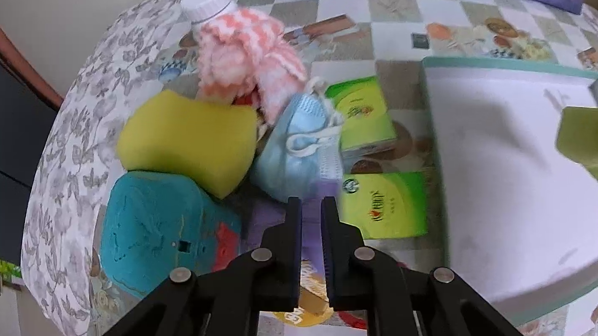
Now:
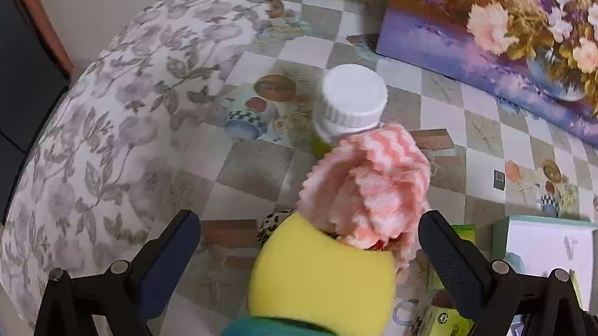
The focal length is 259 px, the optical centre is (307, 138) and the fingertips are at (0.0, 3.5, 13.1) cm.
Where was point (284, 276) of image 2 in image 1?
[145, 132]
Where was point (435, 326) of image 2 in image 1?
[345, 198]
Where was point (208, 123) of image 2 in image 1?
[148, 79]
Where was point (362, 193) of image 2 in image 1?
[212, 60]
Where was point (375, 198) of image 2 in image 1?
[219, 60]
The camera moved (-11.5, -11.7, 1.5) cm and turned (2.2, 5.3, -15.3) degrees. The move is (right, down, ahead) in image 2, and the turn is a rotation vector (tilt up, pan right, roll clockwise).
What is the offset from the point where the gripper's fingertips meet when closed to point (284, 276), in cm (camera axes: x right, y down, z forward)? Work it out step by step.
Same point in image 1: (145, 132)
Lens distortion: too large to triangulate
Depth by eye ≈ 13.7 cm
Right of the camera ≈ -1.3 cm
Down from the camera ≈ 8.2 cm
Offset = (right, down, depth) − fingertips = (-1.3, 8.2, 13.7) − (0.0, 3.5, 13.1) = (-1.3, 4.7, 0.6) cm
Between the fingers? no
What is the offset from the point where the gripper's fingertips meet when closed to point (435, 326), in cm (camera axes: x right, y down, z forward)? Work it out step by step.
Same point in image 1: (345, 198)
Lens distortion: too large to triangulate
Depth by eye ≈ 16.1 cm
Right of the camera ≈ 11.1 cm
Down from the camera ≈ 16.4 cm
Offset = (right, down, depth) − fingertips = (11.1, 16.4, 16.1) − (0.0, 3.5, 13.1) = (11.1, 12.9, 3.0) cm
Between the fingers? no
